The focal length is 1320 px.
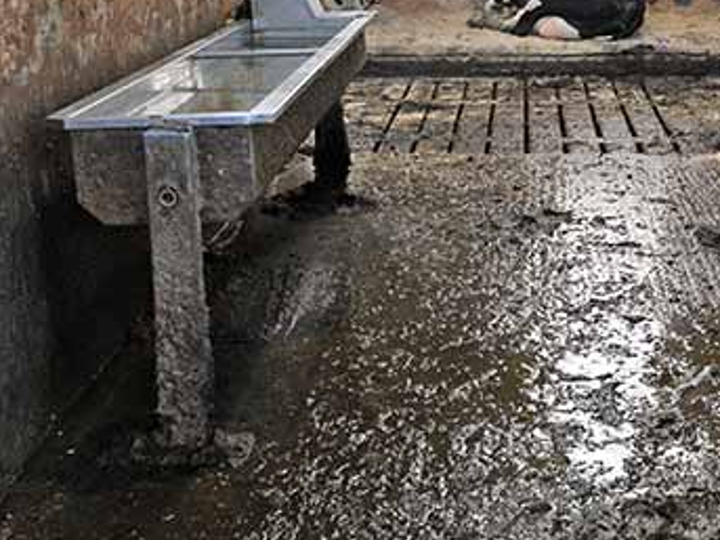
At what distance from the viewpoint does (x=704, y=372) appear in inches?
120

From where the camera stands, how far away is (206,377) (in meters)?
2.75

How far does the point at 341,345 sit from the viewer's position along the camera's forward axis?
11.0ft

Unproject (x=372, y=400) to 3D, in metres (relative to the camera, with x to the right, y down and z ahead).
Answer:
(0.03, 0.29, 3.00)

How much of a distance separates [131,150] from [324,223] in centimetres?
186

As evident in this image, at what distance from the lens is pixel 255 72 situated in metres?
3.94

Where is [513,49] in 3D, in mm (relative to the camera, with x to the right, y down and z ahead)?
(982, -1419, 8384)

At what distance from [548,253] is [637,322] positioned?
69 centimetres

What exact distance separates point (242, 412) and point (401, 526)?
2.18 feet

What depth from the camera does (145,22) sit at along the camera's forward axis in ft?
12.0

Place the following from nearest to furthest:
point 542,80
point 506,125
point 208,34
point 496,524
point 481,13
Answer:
point 496,524, point 208,34, point 506,125, point 542,80, point 481,13

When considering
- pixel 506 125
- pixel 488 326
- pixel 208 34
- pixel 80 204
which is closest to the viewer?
pixel 80 204

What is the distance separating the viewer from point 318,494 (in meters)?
2.57

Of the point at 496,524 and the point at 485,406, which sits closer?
the point at 496,524

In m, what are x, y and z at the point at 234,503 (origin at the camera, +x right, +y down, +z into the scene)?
(-0.23, 0.43, 2.55)

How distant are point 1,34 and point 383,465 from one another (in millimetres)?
1126

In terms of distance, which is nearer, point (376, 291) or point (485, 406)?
point (485, 406)

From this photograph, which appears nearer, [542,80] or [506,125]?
[506,125]

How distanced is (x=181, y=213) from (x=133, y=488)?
1.74 feet

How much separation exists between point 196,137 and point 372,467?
74 cm

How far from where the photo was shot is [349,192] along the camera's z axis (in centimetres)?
487

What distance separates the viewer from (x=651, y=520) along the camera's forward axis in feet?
7.77

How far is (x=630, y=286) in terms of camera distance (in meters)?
3.68
